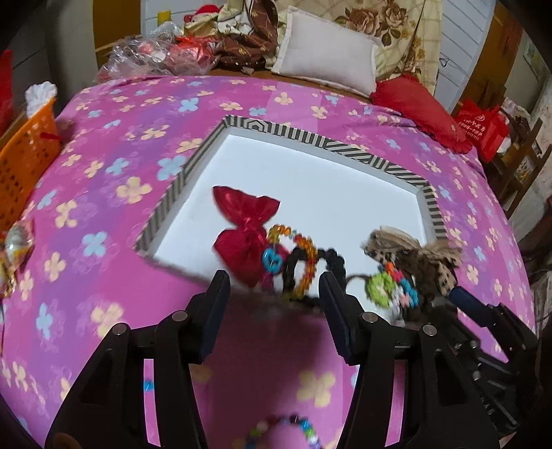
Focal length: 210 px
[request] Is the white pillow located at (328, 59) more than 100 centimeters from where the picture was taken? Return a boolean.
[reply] false
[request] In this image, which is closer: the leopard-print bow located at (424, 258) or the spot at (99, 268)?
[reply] spot at (99, 268)
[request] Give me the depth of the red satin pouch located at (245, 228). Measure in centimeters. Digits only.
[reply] 19.3
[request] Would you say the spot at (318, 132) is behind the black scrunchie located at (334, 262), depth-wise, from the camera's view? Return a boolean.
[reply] true
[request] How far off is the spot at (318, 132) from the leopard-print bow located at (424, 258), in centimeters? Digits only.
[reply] 25.3
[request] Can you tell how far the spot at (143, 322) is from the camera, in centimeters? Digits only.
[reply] 15.0
